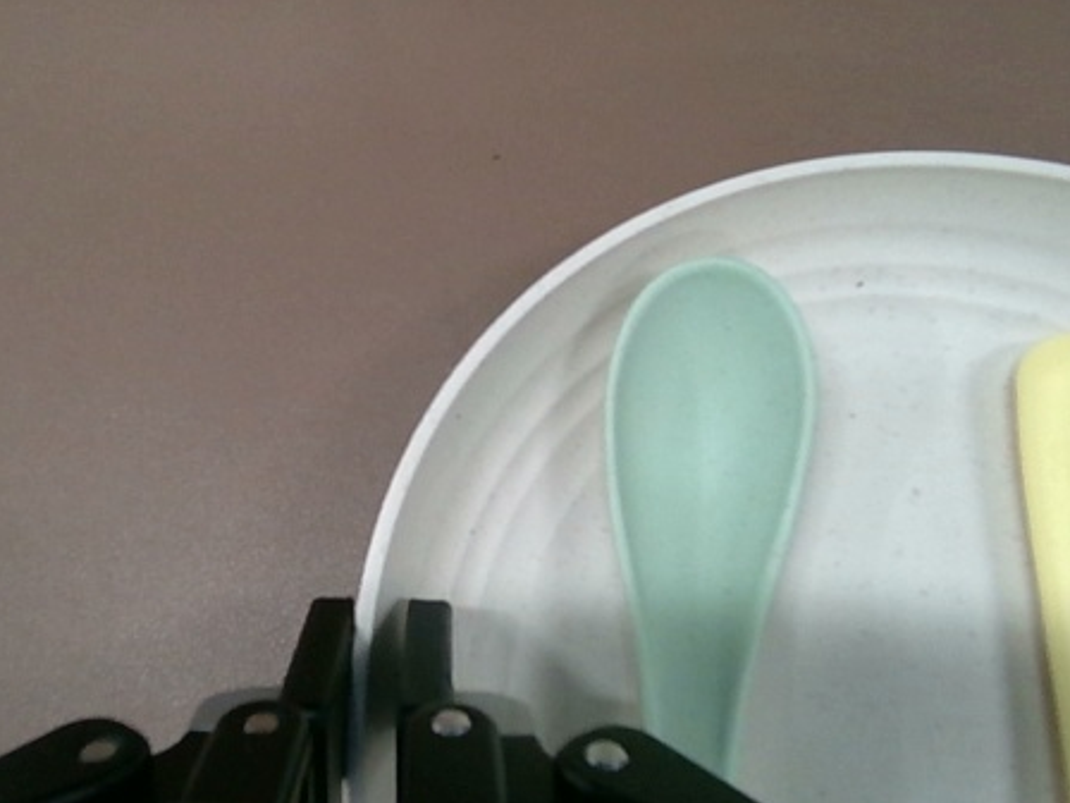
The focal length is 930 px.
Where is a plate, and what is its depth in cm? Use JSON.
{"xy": [908, 249], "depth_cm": 18.0}
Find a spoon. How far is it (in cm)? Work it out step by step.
Pixel: (710, 452)
Opposite edges: (612, 516), (794, 516)
Size in the image = 794 - 612 = 182 px
Actual size ~ 3.3 cm
Distance = focal length * actual size / size in the image = 930 * 3.3 / 182 = 16.9 cm
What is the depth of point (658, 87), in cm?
21.4
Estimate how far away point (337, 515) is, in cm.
18.8
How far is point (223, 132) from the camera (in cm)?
22.7
